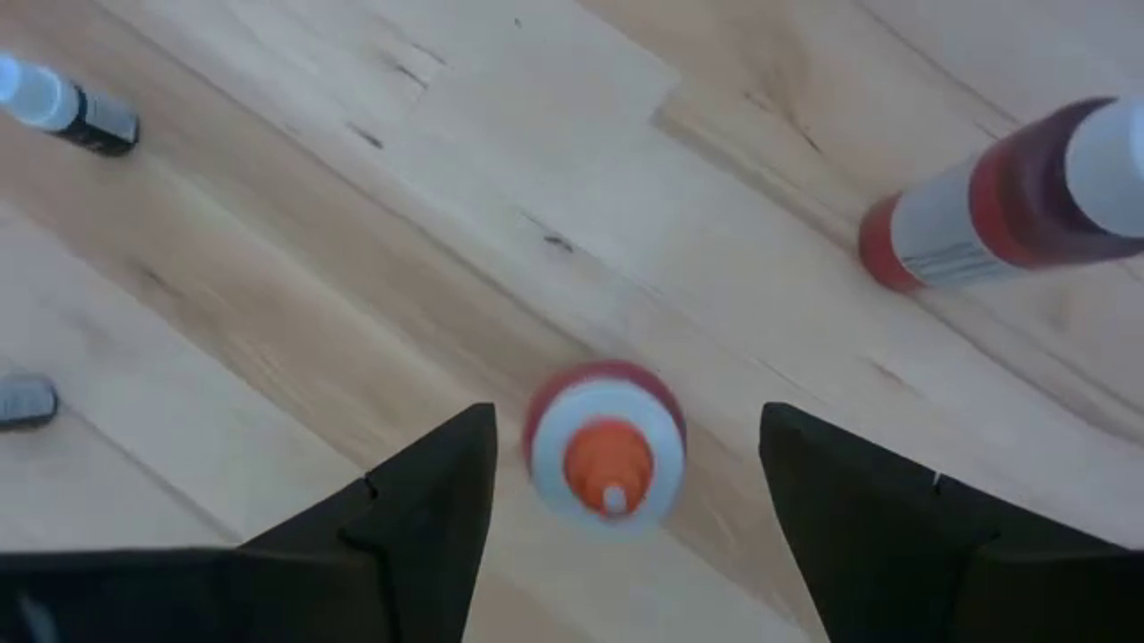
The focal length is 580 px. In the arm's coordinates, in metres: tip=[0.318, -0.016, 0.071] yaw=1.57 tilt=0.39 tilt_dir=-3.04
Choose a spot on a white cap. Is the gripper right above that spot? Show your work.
White cap: at (1105, 145)
Where the gripper would land: (617, 386)
Gap right in the picture ≈ 0.088 m
Gap up in the picture ≈ 0.052 m
Picture right, in the arm's axes = (cos(yaw), sin(yaw)) = (cos(1.57), sin(1.57)) = (0.001, 1.000)
Picture up, in the arm's axes = (-sin(yaw), cos(yaw)) = (-1.000, 0.001)
Move = gap right × picture right + gap up × picture up = 0.088 × (0.001, 1.000) + 0.052 × (-1.000, 0.001) = (-0.052, 0.088) m
Goal = tip + move = (0.318, -0.016) + (-0.052, 0.088) = (0.266, 0.072) m
Distance to move = √((-0.052)² + 0.088²) = 0.102 m
Lined up (within 0.02 m)? 0.102 ≥ 0.02, so no
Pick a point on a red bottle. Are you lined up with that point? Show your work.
Red bottle: at (1034, 208)
Where the gripper would land: (617, 386)
Gap right in the picture ≈ 0.086 m
Gap up in the picture ≈ 0.044 m
Picture right, in the arm's axes = (cos(yaw), sin(yaw)) = (cos(1.57), sin(1.57)) = (0.001, 1.000)
Picture up, in the arm's axes = (-sin(yaw), cos(yaw)) = (-1.000, 0.001)
Move = gap right × picture right + gap up × picture up = 0.086 × (0.001, 1.000) + 0.044 × (-1.000, 0.001) = (-0.044, 0.086) m
Goal = tip + move = (0.318, -0.016) + (-0.044, 0.086) = (0.274, 0.070) m
Distance to move = √((-0.044)² + 0.086²) = 0.097 m
Lined up (within 0.02 m)? 0.097 ≥ 0.02, so no
